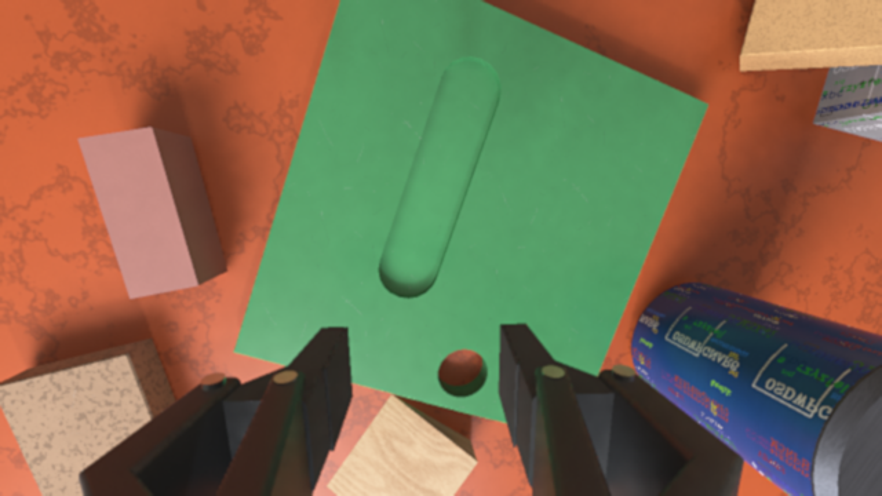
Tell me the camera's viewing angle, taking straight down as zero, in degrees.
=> 11°
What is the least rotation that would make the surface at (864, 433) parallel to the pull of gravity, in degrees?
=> 90°
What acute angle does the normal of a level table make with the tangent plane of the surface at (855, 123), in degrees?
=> 1°
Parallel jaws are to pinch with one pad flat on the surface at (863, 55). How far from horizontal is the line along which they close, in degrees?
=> 0°
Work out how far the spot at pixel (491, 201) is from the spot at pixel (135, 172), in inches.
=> 6.2 inches
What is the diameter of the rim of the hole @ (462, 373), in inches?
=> 1.1 inches
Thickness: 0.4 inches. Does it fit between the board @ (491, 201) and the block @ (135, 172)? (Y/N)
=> Y
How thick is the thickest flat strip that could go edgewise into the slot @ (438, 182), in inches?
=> 1.2 inches
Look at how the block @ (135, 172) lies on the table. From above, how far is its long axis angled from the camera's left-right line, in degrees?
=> 80°
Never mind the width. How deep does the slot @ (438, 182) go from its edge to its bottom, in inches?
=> 0.2 inches
